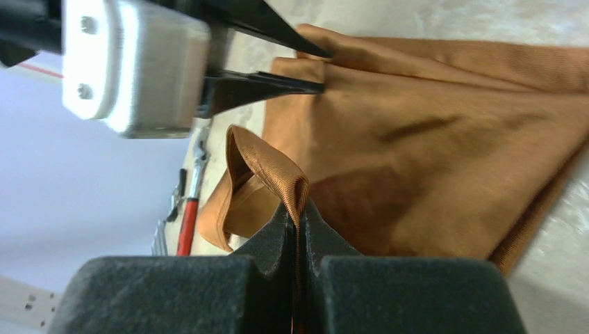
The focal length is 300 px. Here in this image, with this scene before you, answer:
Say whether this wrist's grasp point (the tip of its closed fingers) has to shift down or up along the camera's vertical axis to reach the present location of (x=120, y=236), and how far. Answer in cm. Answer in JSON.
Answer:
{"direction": "down", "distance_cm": 13.4}

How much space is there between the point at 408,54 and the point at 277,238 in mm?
138

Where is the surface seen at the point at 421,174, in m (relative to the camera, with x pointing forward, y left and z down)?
(0.151, -0.061, 0.001)

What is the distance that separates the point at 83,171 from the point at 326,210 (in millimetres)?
625

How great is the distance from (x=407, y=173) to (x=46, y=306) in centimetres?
45.5

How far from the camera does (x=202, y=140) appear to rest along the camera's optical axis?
52.6cm

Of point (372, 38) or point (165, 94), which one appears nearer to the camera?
point (165, 94)

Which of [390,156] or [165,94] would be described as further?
[390,156]

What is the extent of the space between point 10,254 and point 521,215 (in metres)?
0.850

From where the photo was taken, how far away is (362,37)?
0.213 metres

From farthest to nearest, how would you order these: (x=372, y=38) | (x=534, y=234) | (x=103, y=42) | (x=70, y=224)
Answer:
1. (x=70, y=224)
2. (x=372, y=38)
3. (x=534, y=234)
4. (x=103, y=42)

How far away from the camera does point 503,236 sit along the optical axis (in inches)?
4.56

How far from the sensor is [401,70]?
0.576 feet

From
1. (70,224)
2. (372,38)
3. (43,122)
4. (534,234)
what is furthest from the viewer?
(70,224)

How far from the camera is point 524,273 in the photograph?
109mm

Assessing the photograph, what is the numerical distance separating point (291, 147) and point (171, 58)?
172 mm

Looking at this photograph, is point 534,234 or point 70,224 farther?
point 70,224

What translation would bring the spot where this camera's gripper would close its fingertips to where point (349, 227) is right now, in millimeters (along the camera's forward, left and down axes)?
(35, -32, 18)

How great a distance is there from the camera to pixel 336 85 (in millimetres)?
223

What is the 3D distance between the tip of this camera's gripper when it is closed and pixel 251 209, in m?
0.044

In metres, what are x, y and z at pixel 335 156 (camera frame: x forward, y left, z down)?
(0.207, -0.024, -0.011)

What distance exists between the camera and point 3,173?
1.835 ft

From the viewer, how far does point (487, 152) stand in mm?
126

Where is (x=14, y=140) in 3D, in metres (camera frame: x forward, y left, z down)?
(0.550, 0.527, -0.059)

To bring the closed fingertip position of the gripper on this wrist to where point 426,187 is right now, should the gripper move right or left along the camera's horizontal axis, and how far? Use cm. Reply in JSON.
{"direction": "right", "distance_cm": 6.3}

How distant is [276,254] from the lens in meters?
0.079
